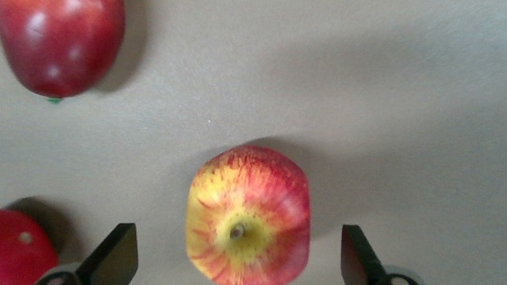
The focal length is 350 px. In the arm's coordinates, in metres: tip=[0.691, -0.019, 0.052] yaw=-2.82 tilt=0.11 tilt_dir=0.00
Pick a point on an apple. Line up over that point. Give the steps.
Apple: at (247, 219)
Spot straight below the gripper: (239, 243)
Error right in the image ≈ 0.004 m
Error up in the image ≈ 0.012 m
Image right, in the arm's axes = (cos(yaw), sin(yaw)) = (cos(-2.82), sin(-2.82)) = (-0.949, -0.316)
Image up, in the arm's axes = (-sin(yaw), cos(yaw)) = (0.316, -0.949)
Move = error right · image right + error up · image up = 0.004 · (-0.949, -0.316) + 0.012 · (0.316, -0.949) = (0.000, -0.013) m
Target = tip + move = (0.691, -0.019) + (0.000, -0.013) = (0.691, -0.032) m
Length of the move = √(0.000² + (-0.013)²) = 0.013 m
Lined up already (within 0.02 m)? 0.013 < 0.02, so yes
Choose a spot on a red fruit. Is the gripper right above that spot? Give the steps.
Red fruit: at (7, 253)
Spot straight below the gripper: (239, 243)
Error right in the image ≈ -0.137 m
Error up in the image ≈ -0.018 m
Image right, in the arm's axes = (cos(yaw), sin(yaw)) = (cos(-2.82), sin(-2.82)) = (-0.949, -0.316)
Image up, in the arm's axes = (-sin(yaw), cos(yaw)) = (0.316, -0.949)
Move = error right · image right + error up · image up = -0.137 · (-0.949, -0.316) + (-0.018) · (0.316, -0.949) = (0.124, 0.060) m
Target = tip + move = (0.691, -0.019) + (0.124, 0.060) = (0.815, 0.041) m
Length of the move = √(0.124² + 0.060²) = 0.138 m
Lined up (within 0.02 m)? 0.138 ≥ 0.02, so no
